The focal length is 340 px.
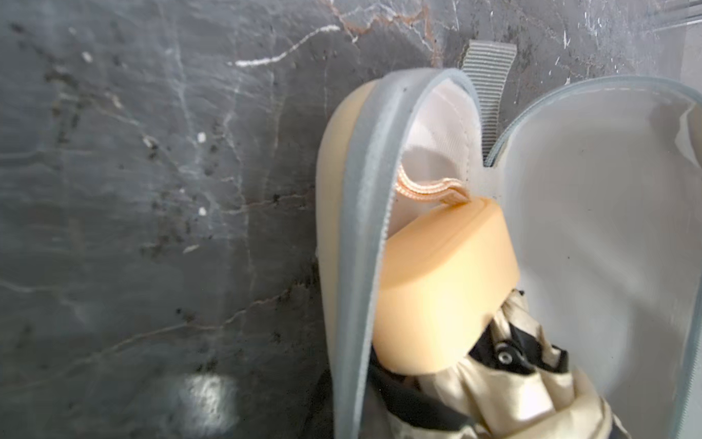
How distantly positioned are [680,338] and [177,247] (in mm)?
177

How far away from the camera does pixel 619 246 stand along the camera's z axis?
140 mm

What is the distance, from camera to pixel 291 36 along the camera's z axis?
82 millimetres

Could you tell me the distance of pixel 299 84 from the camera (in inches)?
3.37

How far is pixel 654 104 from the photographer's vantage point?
0.397 feet

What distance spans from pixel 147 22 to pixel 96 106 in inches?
0.69

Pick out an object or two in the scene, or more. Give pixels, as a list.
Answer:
- beige umbrella [494,411]

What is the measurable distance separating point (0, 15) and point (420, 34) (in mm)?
105

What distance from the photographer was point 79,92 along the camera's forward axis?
0.187ft

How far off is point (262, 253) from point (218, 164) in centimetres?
2.3

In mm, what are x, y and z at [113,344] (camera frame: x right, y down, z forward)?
(-45, 22, 65)

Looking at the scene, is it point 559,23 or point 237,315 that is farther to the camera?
point 559,23

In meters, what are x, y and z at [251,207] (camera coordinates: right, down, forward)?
(-0.024, -0.003, 0.081)

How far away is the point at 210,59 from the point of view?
0.231ft

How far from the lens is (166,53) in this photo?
0.07 meters

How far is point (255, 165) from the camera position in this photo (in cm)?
8.0

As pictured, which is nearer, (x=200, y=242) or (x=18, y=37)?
(x=18, y=37)

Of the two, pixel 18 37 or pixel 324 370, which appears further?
pixel 324 370
